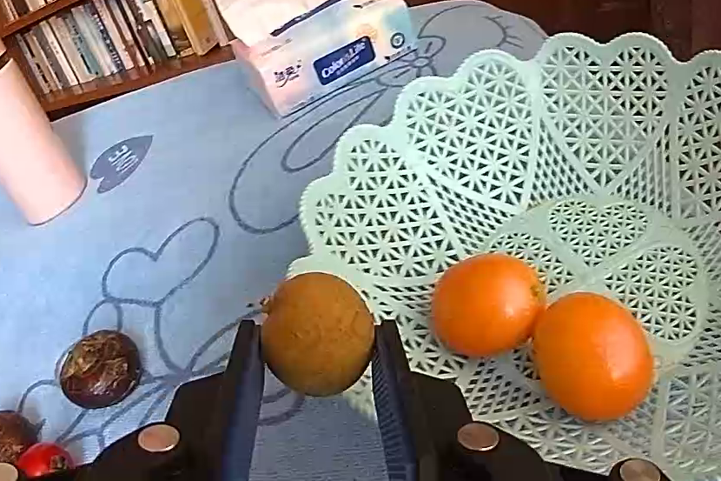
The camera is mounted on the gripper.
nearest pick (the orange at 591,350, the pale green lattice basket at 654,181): the orange
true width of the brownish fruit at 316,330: 2.4cm
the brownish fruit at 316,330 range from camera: 10.9cm
